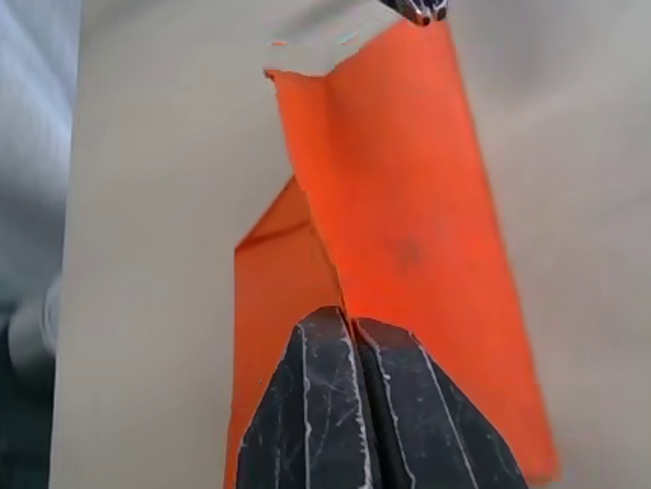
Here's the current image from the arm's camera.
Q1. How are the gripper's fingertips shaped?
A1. The dark fingers at the bottom taper to a blunt tip.

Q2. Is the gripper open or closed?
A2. The gripper's jaws look closed or very nearly closed.

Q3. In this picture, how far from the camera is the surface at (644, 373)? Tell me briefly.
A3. The depth is 11 centimetres.

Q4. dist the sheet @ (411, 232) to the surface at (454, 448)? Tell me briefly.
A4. About 7 centimetres.

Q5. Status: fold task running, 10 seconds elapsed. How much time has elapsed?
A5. 10 seconds

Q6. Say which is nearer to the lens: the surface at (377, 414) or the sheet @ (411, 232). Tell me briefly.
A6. That would be the surface at (377, 414).

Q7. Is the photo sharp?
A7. No, the photo looks rather soft and slightly blurry.

